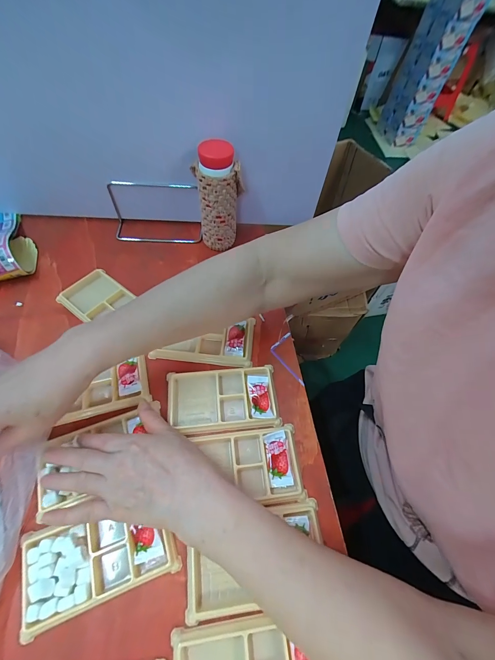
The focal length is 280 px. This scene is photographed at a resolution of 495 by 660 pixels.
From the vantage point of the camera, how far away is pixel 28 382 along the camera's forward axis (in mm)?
241

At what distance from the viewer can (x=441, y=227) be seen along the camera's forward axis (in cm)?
19.2

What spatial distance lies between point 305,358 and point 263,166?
771 mm

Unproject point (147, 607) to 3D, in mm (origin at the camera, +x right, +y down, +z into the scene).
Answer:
(-92, 254, 261)

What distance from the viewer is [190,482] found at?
0.843 feet

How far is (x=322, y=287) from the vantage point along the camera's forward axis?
0.291 m

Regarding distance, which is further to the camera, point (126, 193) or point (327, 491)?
point (126, 193)

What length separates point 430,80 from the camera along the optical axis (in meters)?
1.934

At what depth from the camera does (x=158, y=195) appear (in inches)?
18.70

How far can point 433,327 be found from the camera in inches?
8.67

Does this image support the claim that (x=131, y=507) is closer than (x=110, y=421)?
Yes

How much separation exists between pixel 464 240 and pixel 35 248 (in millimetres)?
576

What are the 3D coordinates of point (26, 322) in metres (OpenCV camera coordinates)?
(-0.314, -0.011, 0.405)

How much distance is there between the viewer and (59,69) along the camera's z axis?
37.1 cm

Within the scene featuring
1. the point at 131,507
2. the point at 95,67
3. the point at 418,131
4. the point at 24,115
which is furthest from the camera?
the point at 418,131

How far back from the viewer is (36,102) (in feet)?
1.385

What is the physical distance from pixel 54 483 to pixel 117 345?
0.518ft

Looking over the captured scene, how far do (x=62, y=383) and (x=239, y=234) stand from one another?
0.380 meters

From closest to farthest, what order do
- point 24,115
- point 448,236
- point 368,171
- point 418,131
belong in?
point 448,236
point 24,115
point 368,171
point 418,131

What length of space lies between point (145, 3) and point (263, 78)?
123 mm

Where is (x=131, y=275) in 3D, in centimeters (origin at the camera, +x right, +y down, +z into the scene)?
(-18.5, -8.6, 45.6)

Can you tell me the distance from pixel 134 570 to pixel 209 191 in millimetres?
447

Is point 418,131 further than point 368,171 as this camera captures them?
Yes
